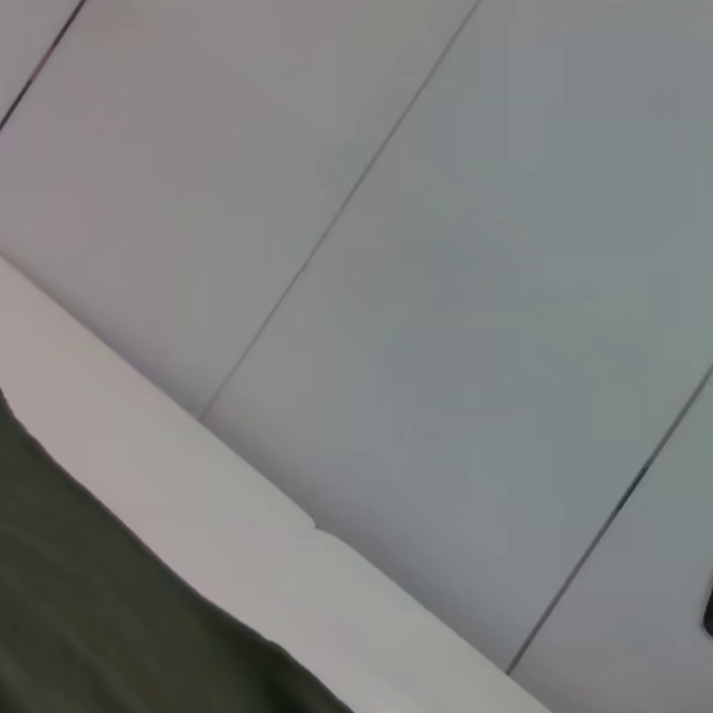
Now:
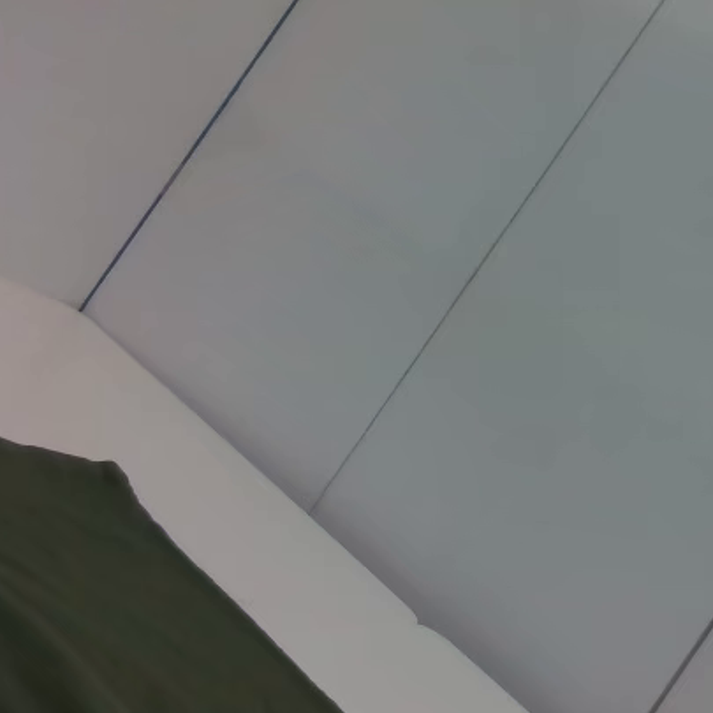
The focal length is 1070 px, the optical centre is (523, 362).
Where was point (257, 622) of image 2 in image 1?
[141, 531]
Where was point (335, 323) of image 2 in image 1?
[224, 219]
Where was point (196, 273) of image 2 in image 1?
[72, 166]
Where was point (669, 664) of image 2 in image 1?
[569, 559]
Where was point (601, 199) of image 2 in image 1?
[501, 90]
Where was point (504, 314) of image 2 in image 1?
[401, 210]
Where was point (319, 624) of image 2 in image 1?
[210, 530]
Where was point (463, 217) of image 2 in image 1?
[357, 107]
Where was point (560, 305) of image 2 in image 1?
[459, 201]
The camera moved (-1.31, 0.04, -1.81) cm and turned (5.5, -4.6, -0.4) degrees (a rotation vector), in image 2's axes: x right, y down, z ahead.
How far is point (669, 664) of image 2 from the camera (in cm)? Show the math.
Match in image 1: (569, 559)
Lens distortion: small
Corrected for the turn = (569, 559) rotated by (-5.5, 4.6, 0.4) degrees = (656, 670)
Disparity in x = 656 - 669 = -13 px
Pixels from centre = 656 - 523 = 133 px
Depth = (focal length * move right - pixels from centre * move ahead) / disparity = (1070 * (-1.31) - 133 * (-1.81)) / (-13) = (-1401.7 - (-240.73)) / (-13) = -1160.97 / (-13) = 89.3 cm
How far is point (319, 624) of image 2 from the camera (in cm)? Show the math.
Match in image 1: (210, 530)
Lens distortion: small
Corrected for the turn = (210, 530) rotated by (-5.5, 4.6, 0.4) degrees = (295, 631)
Disparity in x = 295 - 319 = -24 px
Pixels from centre = 295 - 523 = -228 px
Depth = (focal length * move right - pixels from centre * move ahead) / disparity = (1070 * (-1.31) - (-228) * (-1.81)) / (-24) = (-1401.7 - 412.68) / (-24) = -1814.38 / (-24) = 75.6 cm
